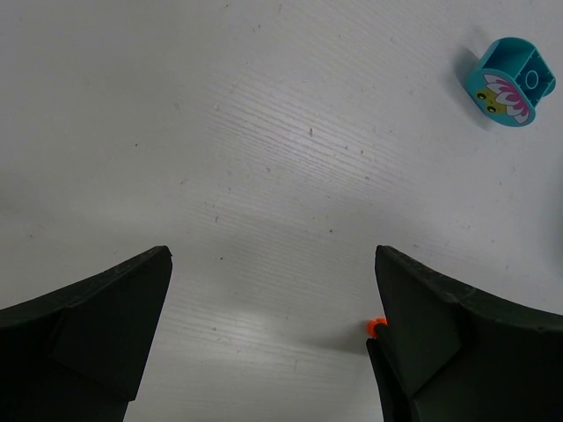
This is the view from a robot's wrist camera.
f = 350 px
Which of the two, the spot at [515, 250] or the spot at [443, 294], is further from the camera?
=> spot at [515, 250]
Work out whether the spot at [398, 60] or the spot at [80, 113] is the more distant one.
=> spot at [398, 60]
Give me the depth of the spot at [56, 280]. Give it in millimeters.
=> 196
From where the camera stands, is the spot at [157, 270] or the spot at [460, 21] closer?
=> spot at [157, 270]
